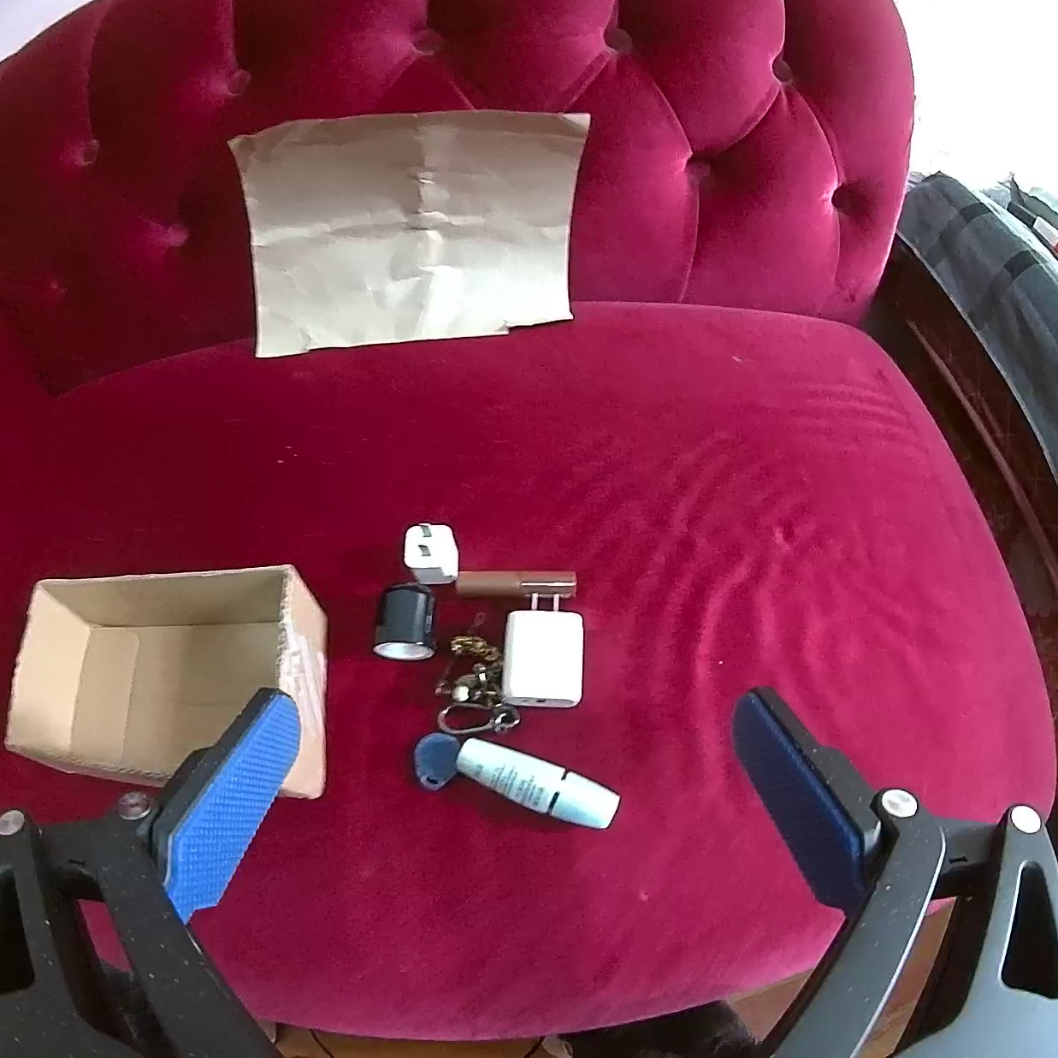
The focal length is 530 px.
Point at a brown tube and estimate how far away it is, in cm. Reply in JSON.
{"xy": [475, 585], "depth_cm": 31.3}
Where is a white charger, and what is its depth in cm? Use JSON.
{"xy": [541, 665], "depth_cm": 27.7}
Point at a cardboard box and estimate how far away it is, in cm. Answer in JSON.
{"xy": [133, 670], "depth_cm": 28.0}
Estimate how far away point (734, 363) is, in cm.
43.5
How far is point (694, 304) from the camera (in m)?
0.506
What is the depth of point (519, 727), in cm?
28.2
